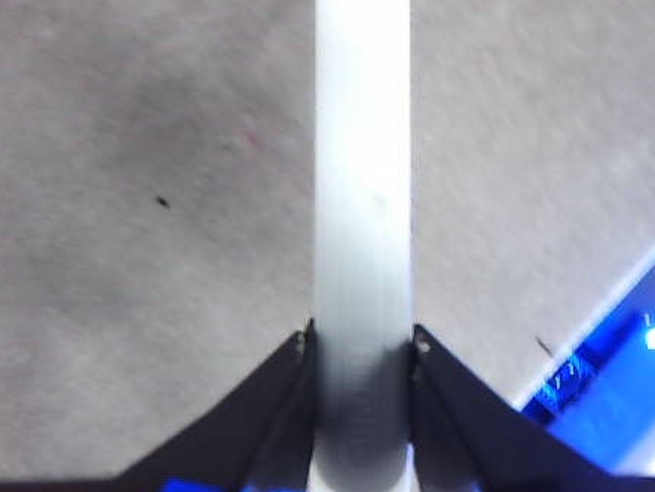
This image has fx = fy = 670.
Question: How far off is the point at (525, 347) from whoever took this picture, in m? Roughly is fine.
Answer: 0.26 m

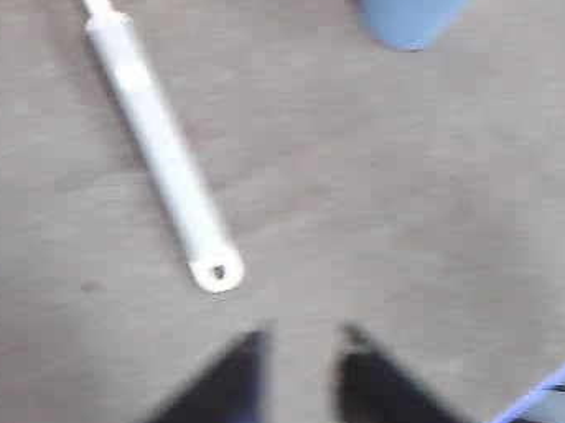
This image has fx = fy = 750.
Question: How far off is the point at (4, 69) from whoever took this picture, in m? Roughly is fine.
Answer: 0.38 m

